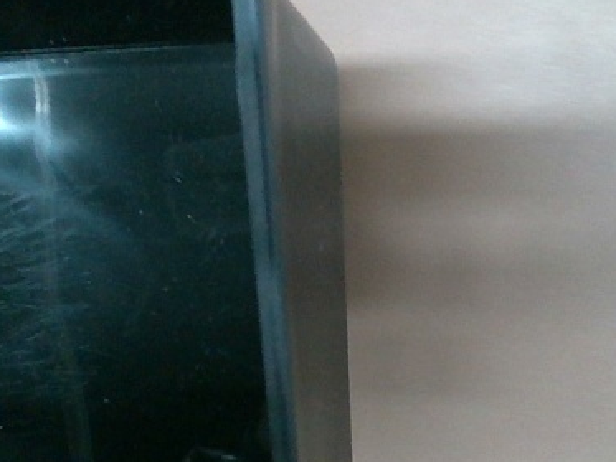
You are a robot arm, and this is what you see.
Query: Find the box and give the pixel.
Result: [42, 289]
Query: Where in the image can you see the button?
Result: There isn't a button in this view.
